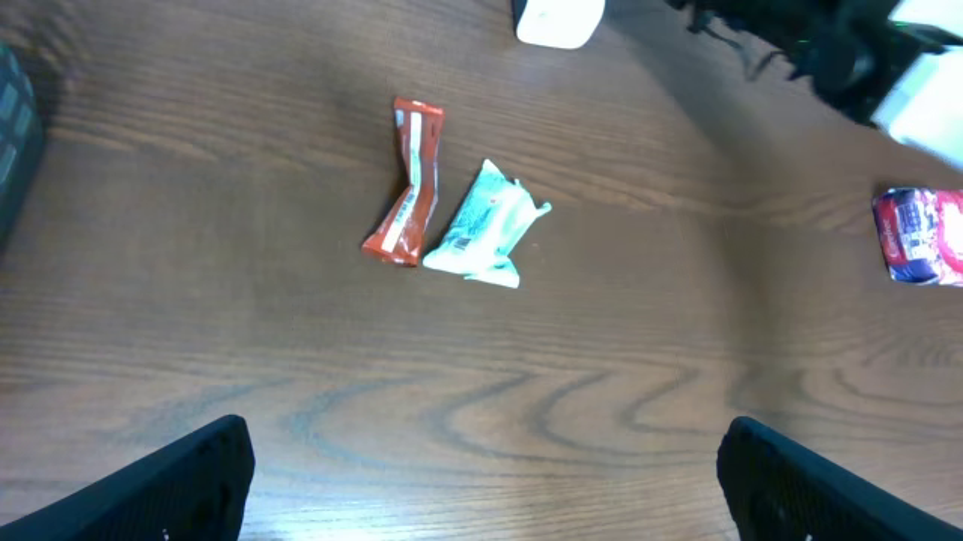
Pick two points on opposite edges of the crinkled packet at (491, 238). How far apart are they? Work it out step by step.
Real span: about 10.3 cm
Opposite edges: (467, 279), (523, 188)
Span in the image = sqrt((523 - 467)^2 + (279 - 188)^2) = 107 px
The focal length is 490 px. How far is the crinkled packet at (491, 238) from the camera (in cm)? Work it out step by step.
Distance = focal length * real span / span in the image = 490 * 10.3 / 107 = 47.2 cm
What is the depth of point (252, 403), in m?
0.382
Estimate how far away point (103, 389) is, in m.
0.353
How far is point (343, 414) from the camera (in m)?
0.402
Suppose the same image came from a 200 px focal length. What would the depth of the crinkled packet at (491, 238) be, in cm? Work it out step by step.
Distance = focal length * real span / span in the image = 200 * 10.3 / 107 = 19.3 cm
